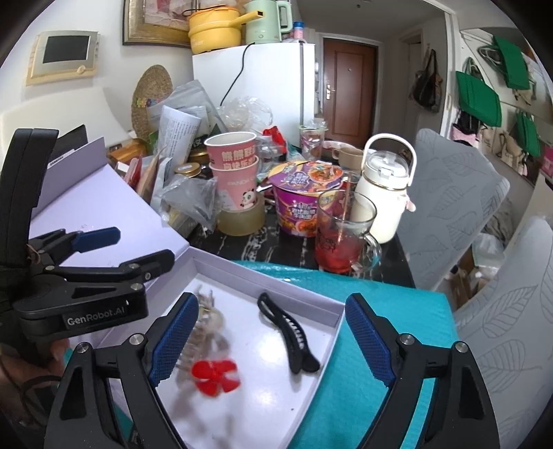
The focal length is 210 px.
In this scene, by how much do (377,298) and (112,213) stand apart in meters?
0.395

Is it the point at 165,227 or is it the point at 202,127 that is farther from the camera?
the point at 202,127

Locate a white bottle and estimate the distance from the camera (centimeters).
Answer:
(384, 193), 30.0 centimeters

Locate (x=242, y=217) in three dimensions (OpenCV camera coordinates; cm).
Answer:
(-5.3, -3.3, 38.4)

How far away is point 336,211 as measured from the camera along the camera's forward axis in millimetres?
316

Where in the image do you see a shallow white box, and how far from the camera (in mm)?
(257,283), 256 mm

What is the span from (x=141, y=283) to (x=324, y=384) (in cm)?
20.8

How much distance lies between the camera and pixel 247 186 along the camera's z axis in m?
0.355

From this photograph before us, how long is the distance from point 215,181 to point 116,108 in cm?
48.7

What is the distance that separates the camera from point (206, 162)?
439 millimetres

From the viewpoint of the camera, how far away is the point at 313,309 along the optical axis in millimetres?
236

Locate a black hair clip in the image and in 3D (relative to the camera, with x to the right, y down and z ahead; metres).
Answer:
[289, 332], at (0.020, 0.110, 0.226)

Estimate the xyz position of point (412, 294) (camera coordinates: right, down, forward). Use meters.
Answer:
(0.208, 0.086, 0.256)

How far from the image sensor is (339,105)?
2.944 meters

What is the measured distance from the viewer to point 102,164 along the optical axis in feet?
0.866

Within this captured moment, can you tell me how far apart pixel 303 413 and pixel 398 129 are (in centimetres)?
312.3

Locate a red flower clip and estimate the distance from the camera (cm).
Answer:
[216,376], 17.6 cm

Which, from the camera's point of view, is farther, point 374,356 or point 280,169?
point 280,169

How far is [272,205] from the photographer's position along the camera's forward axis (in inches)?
18.60

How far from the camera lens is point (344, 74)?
101.07 inches

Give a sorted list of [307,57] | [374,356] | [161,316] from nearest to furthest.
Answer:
1. [374,356]
2. [161,316]
3. [307,57]
